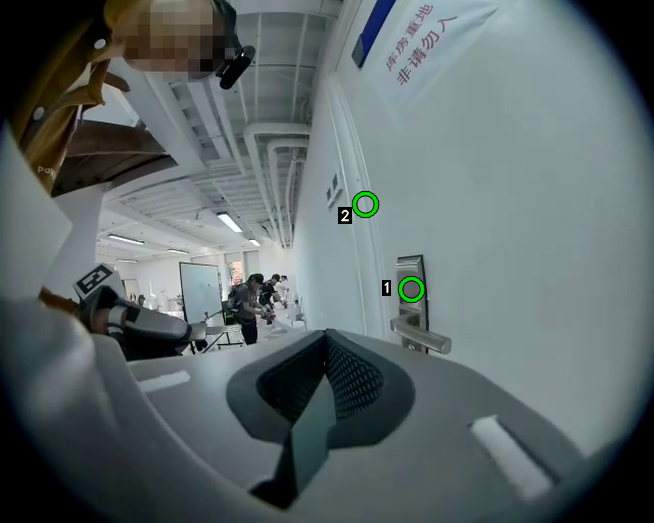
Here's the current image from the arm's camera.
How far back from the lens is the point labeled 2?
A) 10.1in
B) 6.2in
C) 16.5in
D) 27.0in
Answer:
C)
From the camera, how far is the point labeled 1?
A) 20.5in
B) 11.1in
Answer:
B)
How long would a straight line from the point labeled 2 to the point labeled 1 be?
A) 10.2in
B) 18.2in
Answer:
A)
